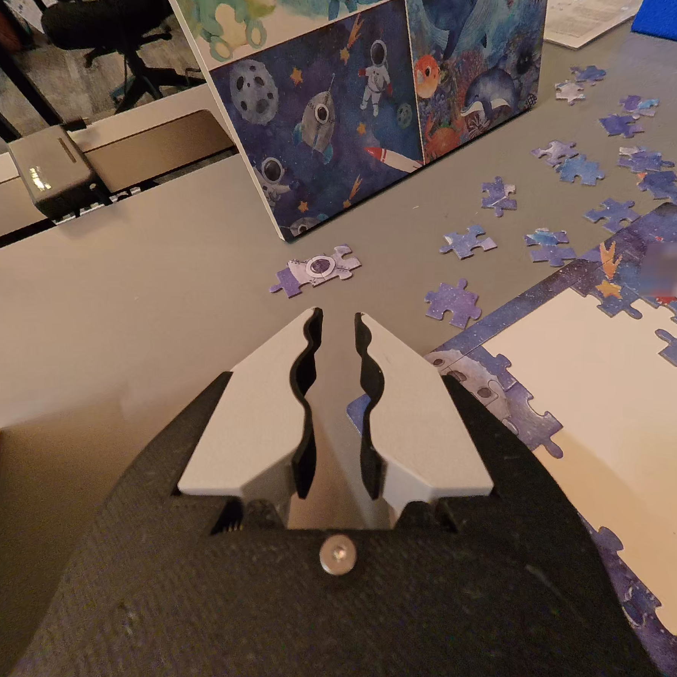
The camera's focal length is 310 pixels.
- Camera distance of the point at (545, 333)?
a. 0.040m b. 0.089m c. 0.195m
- c
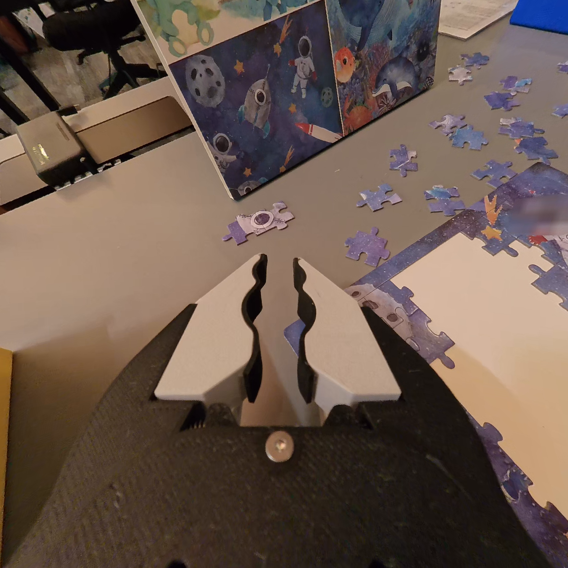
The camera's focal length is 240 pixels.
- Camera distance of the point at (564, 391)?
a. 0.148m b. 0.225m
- a
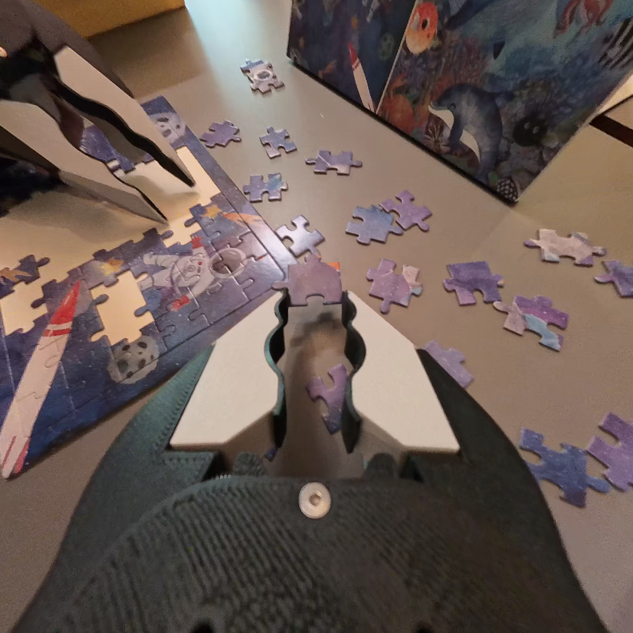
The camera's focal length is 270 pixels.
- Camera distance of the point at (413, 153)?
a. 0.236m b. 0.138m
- a
